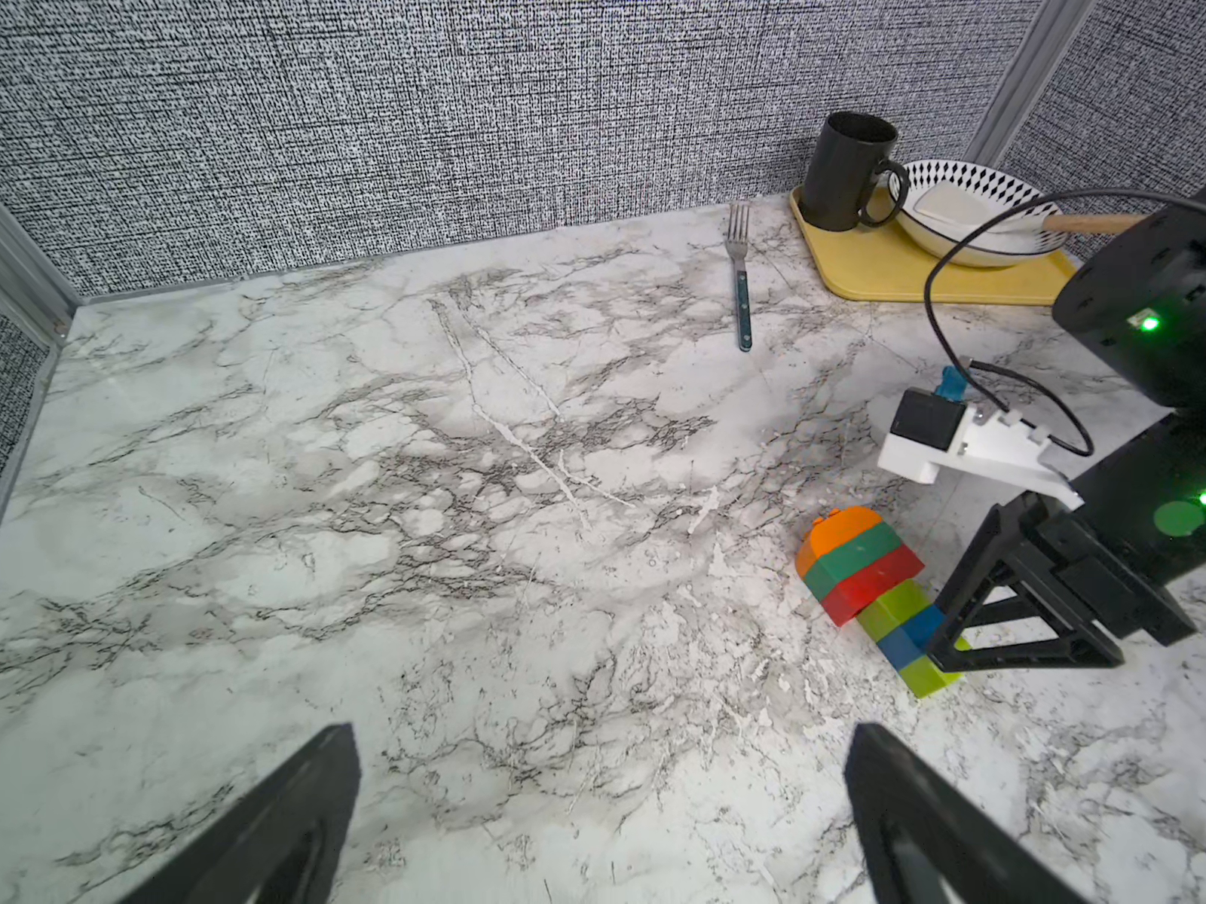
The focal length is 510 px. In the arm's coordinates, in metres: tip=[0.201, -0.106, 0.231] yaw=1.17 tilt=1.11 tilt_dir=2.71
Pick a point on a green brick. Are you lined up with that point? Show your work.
Green brick: at (901, 604)
Spot straight below the gripper: (567, 824)
Offset right in the picture ≈ 0.203 m
Offset up in the picture ≈ 0.105 m
Picture right, in the arm's axes = (cos(yaw), sin(yaw)) = (cos(1.17), sin(1.17)) = (0.390, 0.921)
Picture up, in the arm's axes = (-sin(yaw), cos(yaw)) = (-0.921, 0.390)
Move = offset right × picture right + offset up × picture up = 0.203 × (0.390, 0.921) + 0.105 × (-0.921, 0.390) = (-0.018, 0.228) m
Goal = tip + move = (0.201, -0.106) + (-0.018, 0.228) = (0.183, 0.122) m
Length of the move = √((-0.018)² + 0.228²) = 0.229 m
Lined up (within 0.02 m)? 0.229 ≥ 0.02, so no
